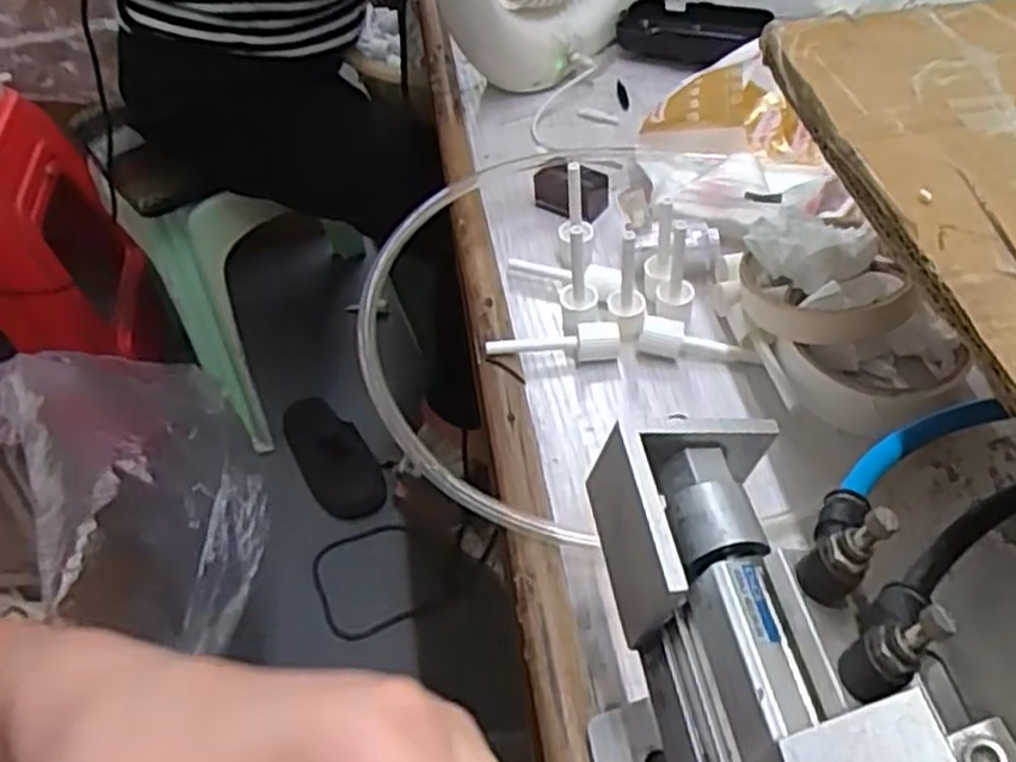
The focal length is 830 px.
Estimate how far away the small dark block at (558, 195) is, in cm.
48.4
